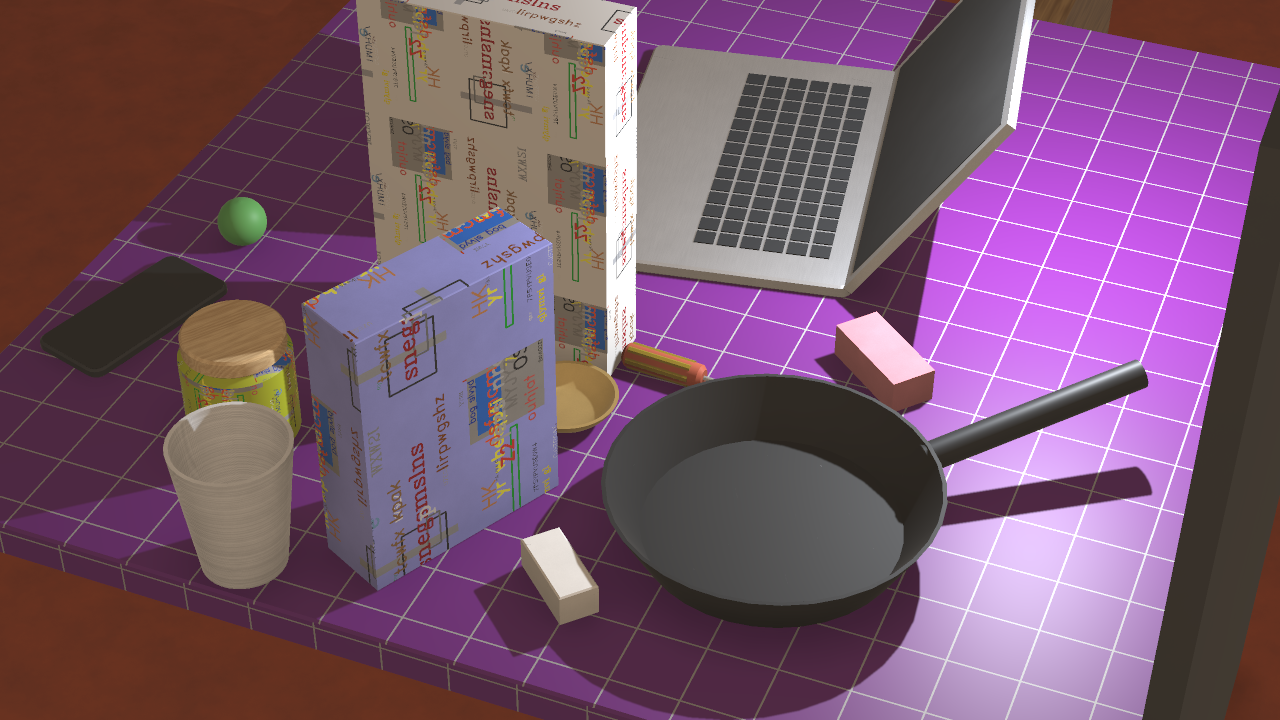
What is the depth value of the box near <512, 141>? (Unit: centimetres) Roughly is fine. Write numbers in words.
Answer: One hundred sixty-six centimetres.
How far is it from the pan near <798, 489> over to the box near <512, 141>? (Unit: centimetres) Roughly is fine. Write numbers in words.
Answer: Thirty-two centimetres.
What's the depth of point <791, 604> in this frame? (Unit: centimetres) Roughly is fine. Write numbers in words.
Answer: One hundred fifty-two centimetres.
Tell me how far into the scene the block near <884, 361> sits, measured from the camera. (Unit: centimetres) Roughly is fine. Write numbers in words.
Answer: One hundred seventy-four centimetres.
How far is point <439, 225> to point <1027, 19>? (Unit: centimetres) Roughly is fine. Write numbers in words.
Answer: Fifty centimetres.
